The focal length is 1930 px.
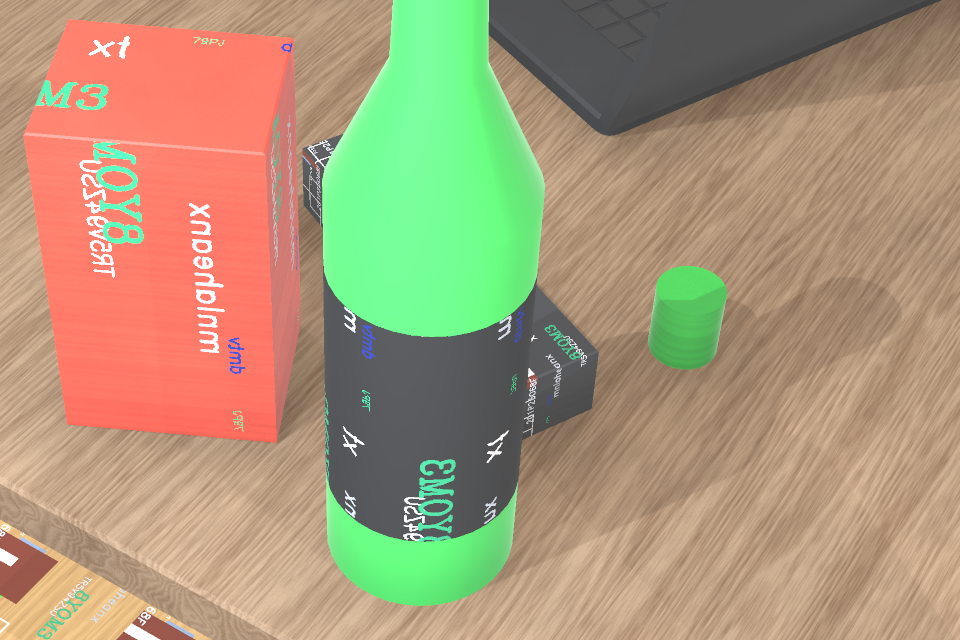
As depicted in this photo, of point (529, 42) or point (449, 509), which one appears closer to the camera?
point (449, 509)

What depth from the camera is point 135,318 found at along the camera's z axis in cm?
77.3

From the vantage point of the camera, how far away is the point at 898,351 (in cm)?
87.7

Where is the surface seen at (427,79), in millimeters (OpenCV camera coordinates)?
(-17, -76, 609)

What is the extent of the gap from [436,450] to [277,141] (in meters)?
0.137

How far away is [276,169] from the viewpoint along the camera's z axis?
0.743 metres

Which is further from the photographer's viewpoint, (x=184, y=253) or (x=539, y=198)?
(x=184, y=253)

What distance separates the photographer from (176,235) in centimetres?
74.0

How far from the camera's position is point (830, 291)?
90.3 centimetres

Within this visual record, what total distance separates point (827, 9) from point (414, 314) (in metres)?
0.422

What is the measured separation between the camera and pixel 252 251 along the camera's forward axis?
29.24 inches

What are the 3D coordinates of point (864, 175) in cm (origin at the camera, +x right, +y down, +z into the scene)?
(19.2, -7.2, 96.5)

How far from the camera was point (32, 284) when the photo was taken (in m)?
0.882

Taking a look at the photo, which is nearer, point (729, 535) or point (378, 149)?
point (378, 149)

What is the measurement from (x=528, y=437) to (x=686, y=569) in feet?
0.306

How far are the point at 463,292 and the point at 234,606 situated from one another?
0.620ft

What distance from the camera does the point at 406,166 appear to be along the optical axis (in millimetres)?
622
